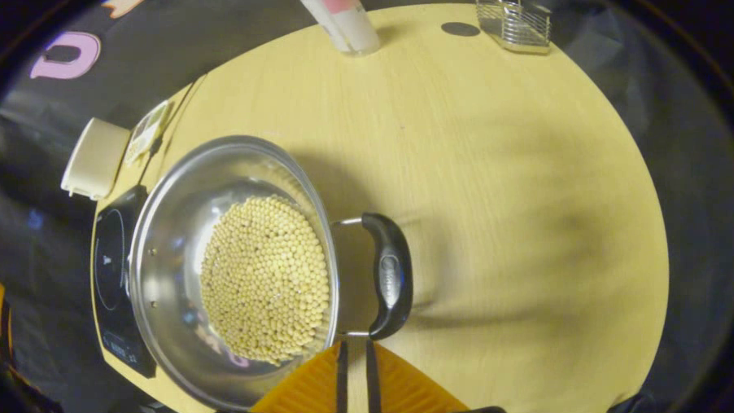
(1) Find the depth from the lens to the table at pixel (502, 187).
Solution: Around 0.204 meters
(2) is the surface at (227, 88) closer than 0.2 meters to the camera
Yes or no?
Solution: No
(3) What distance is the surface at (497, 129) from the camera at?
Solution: Around 0.220 meters
